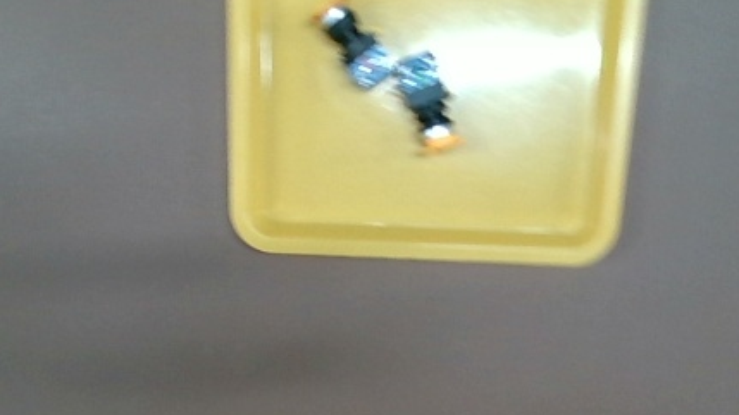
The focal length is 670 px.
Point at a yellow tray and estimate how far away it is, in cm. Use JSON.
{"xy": [526, 16], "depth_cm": 55.4}
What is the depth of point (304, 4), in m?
0.563
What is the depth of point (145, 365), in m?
0.645
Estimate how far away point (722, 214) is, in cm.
58.0
